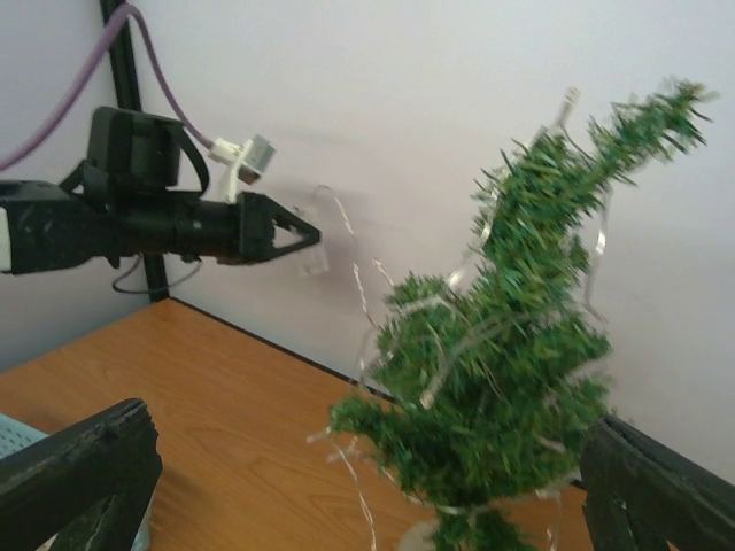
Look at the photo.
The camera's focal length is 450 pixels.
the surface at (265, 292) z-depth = 31 in.
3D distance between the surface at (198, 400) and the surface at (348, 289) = 11 in.
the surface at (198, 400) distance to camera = 26 in.
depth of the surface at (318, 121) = 24 in.
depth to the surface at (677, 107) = 8 in.
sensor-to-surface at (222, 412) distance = 25 in.
